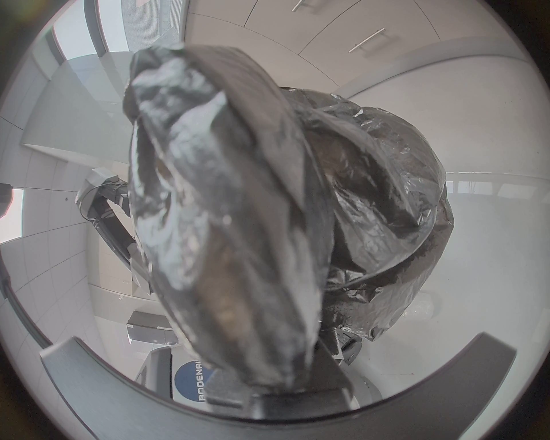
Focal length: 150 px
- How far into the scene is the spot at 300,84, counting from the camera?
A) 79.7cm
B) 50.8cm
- B
